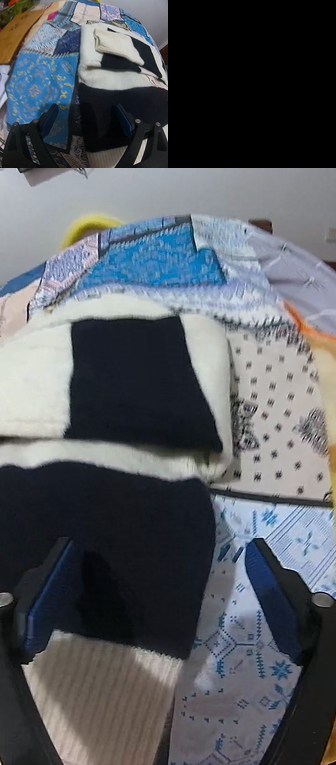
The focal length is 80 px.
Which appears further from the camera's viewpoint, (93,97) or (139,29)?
(139,29)

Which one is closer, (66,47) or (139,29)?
(66,47)

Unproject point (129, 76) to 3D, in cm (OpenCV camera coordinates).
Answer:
(9.5, -1.6, 14.4)

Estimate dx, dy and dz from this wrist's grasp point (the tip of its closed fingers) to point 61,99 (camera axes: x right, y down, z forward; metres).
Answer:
(-0.044, -0.007, 0.005)

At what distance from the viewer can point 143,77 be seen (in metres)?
0.146

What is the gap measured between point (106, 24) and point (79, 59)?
0.611 ft

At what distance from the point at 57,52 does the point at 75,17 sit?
282 mm

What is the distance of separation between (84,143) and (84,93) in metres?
0.085

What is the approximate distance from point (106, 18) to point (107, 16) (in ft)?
0.096

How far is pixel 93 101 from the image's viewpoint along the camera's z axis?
0.125 metres

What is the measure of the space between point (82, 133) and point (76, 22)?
0.447 m

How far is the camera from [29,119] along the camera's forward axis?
12.2 centimetres

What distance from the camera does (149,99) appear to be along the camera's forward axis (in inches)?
4.20

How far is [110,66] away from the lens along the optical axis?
141 mm

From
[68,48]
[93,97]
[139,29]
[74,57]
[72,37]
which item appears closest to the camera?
[93,97]

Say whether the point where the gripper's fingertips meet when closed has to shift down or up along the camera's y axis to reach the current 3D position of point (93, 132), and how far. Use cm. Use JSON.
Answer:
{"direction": "down", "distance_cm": 3.8}

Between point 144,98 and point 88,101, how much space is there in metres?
0.102

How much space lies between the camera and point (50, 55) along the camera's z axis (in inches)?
7.62

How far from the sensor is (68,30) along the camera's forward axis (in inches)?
9.89

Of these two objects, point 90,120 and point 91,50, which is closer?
point 90,120

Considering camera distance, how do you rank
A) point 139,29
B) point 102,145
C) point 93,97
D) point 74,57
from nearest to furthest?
point 102,145, point 93,97, point 74,57, point 139,29

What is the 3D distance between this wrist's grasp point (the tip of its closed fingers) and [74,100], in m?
0.021

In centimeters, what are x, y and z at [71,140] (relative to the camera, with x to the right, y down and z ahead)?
(-2.1, 9.3, 10.5)

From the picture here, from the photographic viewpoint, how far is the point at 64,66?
17.4cm

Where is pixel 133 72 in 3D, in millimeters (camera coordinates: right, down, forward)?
(109, -26, 151)

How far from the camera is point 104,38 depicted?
0.154 meters

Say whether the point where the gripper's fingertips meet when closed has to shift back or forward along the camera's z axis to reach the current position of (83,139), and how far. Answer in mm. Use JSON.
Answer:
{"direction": "back", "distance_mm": 28}
